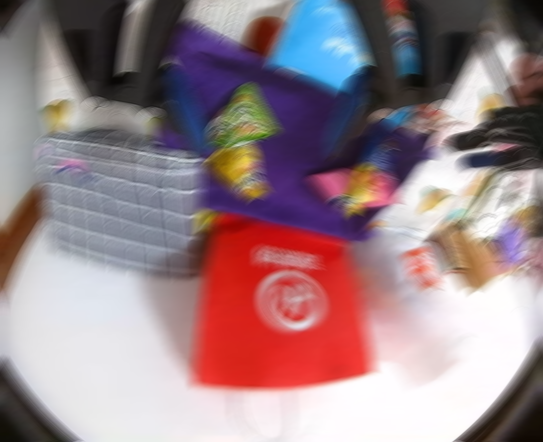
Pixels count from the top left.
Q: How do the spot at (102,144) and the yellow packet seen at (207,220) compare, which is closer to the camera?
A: the spot at (102,144)
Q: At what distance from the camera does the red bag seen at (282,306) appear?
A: 237 mm
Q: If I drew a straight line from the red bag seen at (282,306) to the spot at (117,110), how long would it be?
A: 345 mm
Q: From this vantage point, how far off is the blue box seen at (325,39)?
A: 127 mm
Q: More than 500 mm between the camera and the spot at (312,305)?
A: no
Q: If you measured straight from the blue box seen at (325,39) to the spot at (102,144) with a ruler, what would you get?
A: 284 mm
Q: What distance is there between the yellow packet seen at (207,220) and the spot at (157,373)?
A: 258 mm
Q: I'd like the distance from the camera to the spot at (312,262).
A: 303 mm
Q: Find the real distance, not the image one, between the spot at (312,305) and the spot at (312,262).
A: 72 mm
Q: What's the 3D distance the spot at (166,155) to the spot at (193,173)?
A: 40 mm
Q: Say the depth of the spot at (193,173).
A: 242 mm
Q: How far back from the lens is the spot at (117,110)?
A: 212 mm
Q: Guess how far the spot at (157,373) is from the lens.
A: 206 mm
